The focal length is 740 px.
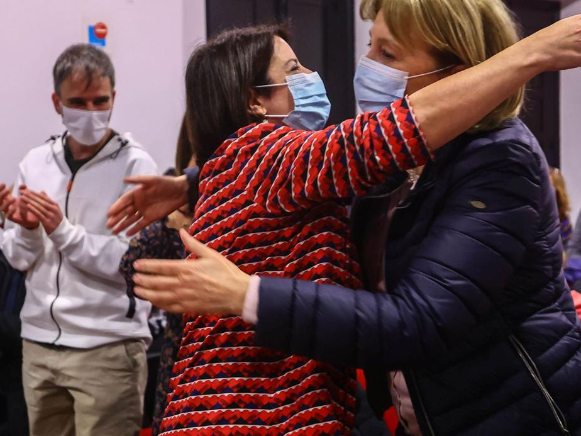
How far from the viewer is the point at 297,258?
3.82 feet

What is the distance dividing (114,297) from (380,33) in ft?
5.58

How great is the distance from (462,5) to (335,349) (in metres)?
0.60

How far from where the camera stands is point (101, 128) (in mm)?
2796

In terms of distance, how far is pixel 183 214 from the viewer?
213 cm

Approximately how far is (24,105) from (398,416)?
3177 millimetres

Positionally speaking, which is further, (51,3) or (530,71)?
(51,3)

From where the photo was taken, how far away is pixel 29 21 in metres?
3.87

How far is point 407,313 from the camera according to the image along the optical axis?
1.02m

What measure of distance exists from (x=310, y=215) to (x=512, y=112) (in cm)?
36

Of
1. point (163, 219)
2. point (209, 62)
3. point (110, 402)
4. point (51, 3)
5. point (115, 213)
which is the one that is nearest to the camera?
point (209, 62)

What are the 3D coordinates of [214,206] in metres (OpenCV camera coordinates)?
(-0.12, -0.02, 1.20)

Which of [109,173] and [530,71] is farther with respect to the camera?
[109,173]

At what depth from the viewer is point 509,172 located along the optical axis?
3.49 ft

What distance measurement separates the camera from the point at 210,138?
1363 mm

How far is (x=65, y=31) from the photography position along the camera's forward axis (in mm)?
3973

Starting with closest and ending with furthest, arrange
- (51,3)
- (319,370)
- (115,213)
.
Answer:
1. (319,370)
2. (115,213)
3. (51,3)

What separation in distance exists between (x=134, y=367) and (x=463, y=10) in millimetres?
1982

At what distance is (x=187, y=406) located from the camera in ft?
3.81

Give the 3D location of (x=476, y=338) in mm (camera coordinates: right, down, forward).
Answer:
(278, 179, 1101)

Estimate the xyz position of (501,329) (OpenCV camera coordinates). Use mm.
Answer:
(316, 167, 1104)

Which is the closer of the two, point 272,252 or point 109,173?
point 272,252

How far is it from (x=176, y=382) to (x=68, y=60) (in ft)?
6.24
